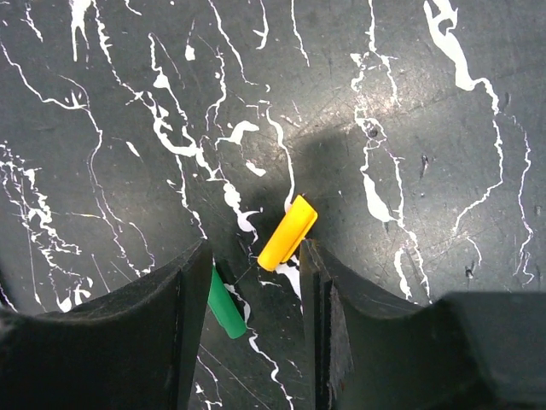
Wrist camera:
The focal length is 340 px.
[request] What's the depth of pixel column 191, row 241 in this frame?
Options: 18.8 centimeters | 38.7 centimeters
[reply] 18.8 centimeters
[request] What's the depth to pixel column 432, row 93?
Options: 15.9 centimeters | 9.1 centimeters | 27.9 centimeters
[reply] 15.9 centimeters
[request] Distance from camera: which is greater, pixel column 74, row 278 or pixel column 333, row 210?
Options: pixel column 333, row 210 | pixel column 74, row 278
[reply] pixel column 74, row 278
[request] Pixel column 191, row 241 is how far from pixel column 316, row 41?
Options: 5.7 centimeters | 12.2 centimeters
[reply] 12.2 centimeters
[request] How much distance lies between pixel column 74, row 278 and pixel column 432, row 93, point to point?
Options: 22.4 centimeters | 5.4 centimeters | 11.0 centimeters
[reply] 22.4 centimeters
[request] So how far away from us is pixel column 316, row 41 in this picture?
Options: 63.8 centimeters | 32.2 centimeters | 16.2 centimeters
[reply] 16.2 centimeters
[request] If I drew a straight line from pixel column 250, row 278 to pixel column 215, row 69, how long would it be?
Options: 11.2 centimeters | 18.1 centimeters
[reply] 11.2 centimeters
